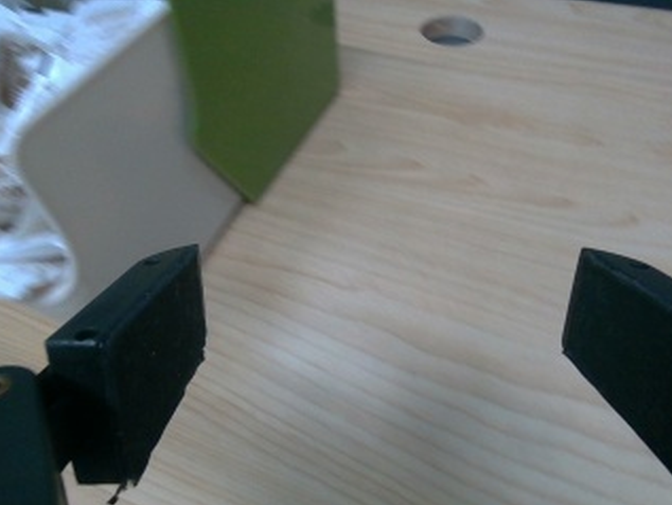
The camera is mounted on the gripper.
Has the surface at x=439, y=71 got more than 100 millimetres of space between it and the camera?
yes
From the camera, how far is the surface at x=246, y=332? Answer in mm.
It's about 210 millimetres away.
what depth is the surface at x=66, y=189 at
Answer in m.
Estimated at 0.15 metres.
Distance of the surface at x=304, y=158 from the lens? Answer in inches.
Roughly 11 inches from the viewpoint.
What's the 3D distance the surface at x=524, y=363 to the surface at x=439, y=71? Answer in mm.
229 millimetres
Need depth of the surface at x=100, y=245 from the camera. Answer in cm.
The surface at x=100, y=245 sits about 17 centimetres away.
